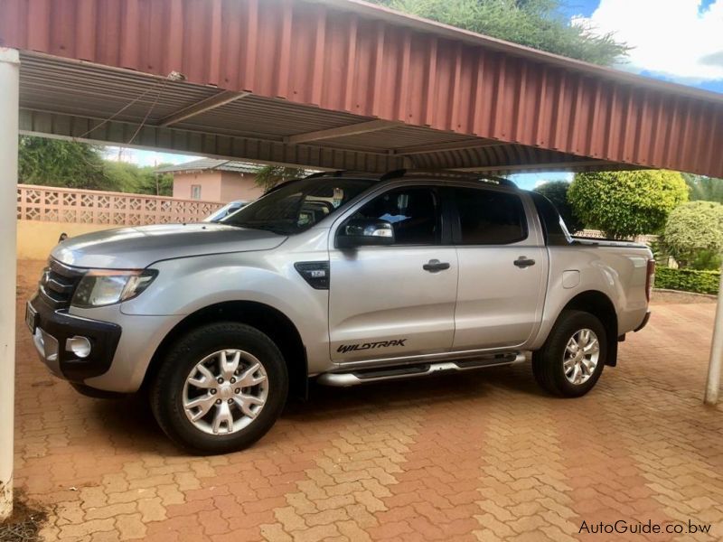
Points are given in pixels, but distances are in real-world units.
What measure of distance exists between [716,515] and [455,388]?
2.57 meters

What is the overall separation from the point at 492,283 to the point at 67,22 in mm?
3497

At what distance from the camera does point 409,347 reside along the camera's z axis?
181 inches

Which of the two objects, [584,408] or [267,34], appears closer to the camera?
[267,34]

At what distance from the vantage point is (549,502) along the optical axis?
12.0 ft

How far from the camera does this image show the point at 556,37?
25.3 m

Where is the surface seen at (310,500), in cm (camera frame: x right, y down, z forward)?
(-30, 134, 349)

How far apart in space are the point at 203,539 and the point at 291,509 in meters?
0.54

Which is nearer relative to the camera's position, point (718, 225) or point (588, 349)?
point (588, 349)

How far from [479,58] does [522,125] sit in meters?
0.64

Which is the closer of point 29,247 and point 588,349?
point 588,349

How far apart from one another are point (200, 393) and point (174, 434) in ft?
0.96

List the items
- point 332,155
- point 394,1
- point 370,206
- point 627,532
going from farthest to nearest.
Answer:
point 394,1 → point 332,155 → point 370,206 → point 627,532

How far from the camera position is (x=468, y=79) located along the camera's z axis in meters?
4.42

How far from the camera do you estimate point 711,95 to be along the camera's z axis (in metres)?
5.47

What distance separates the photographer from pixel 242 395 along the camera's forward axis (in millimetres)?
3885

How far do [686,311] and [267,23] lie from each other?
12614 mm

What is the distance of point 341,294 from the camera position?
4.21 meters

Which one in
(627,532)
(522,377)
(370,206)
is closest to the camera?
(627,532)

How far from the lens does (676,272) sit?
16.7m

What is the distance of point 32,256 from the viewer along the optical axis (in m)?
14.8

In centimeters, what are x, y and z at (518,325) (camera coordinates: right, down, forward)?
(135, 47, 515)

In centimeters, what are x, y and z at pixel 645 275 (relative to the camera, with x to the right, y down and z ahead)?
(285, 4, 601)
